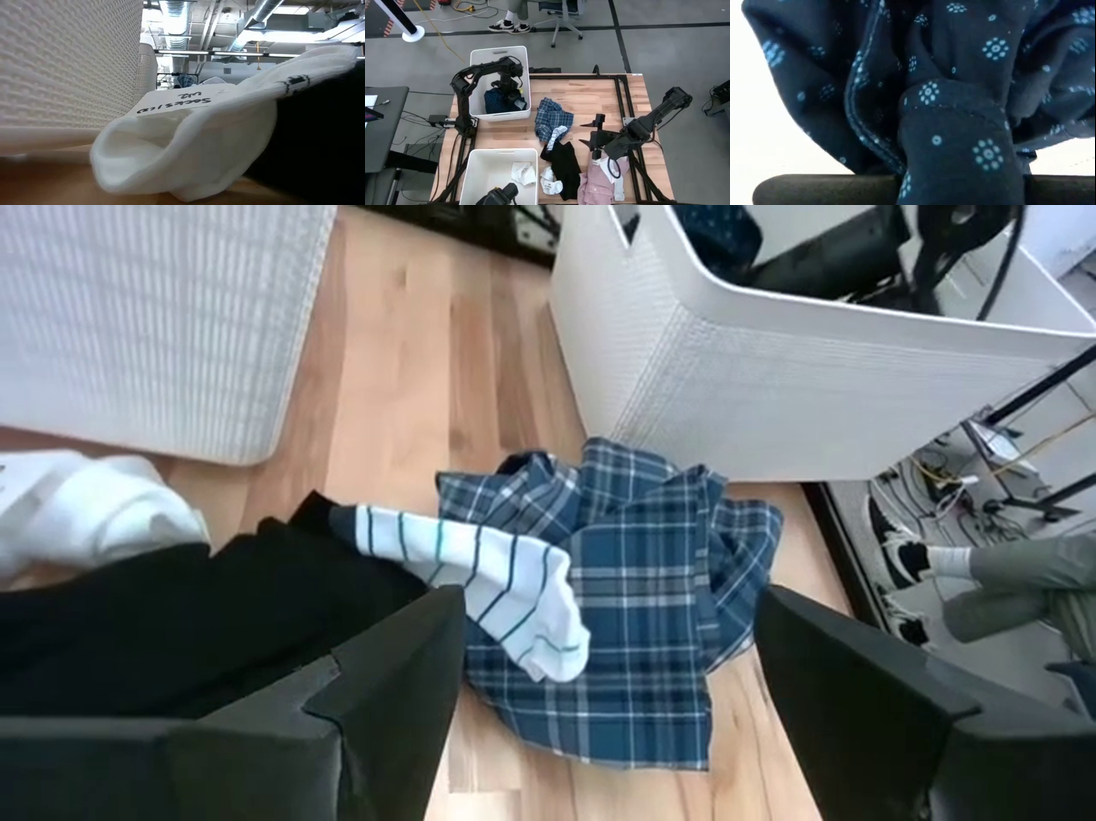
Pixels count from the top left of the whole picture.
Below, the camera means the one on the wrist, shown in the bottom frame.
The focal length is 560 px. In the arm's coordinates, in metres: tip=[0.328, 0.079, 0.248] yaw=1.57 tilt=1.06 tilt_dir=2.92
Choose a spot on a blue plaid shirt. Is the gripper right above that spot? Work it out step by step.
Blue plaid shirt: pixel (651, 581)
Where the gripper would land: (398, 819)
Offset right in the image ~ 0.111 m
Offset up in the image ~ 0.115 m
Image right, in the arm's axes = (cos(yaw), sin(yaw)) = (cos(1.57), sin(1.57)) = (0.001, 1.000)
Image up, in the arm's axes = (-sin(yaw), cos(yaw)) = (-1.000, 0.001)
Move = offset right * image right + offset up * image up = 0.111 * (0.001, 1.000) + 0.115 * (-1.000, 0.001) = (-0.115, 0.111) m
New position = tip + move = (0.328, 0.079) + (-0.115, 0.111) = (0.213, 0.190) m
Length of the move = sqrt((-0.115)**2 + 0.111**2) = 0.160 m
Lined up (within 0.02 m)? 0.160 >= 0.02, so no
